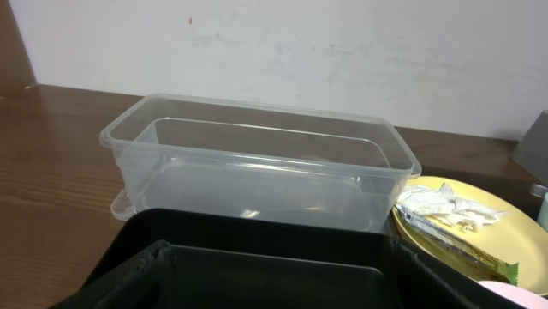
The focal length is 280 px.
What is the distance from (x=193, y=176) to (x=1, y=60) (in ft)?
1.791

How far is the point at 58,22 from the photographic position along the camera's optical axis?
53.7cm

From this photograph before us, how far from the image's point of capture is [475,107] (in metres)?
0.582

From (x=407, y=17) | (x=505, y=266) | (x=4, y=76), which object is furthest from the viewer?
(x=4, y=76)

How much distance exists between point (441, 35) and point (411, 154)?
1.176 feet

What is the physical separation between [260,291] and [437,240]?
0.191 meters

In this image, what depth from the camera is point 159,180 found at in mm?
291

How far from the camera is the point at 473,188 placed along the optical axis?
39.4 centimetres

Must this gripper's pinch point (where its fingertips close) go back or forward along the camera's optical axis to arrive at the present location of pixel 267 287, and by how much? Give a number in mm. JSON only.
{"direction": "forward", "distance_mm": 161}

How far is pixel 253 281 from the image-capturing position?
26.0 cm

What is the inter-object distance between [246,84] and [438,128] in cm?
43.1

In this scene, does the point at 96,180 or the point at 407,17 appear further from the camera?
the point at 407,17

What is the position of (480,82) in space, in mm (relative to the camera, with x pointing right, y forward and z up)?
(413, 556, 146)

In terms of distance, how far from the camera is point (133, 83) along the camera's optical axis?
0.593 metres

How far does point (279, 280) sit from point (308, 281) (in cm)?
2.8

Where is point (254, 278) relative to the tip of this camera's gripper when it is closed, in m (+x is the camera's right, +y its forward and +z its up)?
(-0.019, 0.168, -0.083)

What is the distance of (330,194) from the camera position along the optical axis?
286 mm

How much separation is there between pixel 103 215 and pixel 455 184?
46.9cm

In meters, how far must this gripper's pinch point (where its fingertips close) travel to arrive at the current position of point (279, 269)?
0.196

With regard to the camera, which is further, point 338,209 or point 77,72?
point 77,72

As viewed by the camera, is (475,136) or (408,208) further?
(475,136)

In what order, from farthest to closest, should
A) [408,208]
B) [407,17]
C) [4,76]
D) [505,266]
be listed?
[4,76] > [407,17] > [408,208] > [505,266]

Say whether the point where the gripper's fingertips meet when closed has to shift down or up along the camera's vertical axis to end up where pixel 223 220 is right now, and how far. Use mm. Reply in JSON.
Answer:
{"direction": "down", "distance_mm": 31}

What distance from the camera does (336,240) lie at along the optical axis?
280 mm

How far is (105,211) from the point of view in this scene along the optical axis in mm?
318

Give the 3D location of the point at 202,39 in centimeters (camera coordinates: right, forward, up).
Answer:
(-14.3, 53.8, 22.5)

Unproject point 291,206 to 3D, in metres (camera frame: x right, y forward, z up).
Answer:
(0.017, 0.306, -0.056)
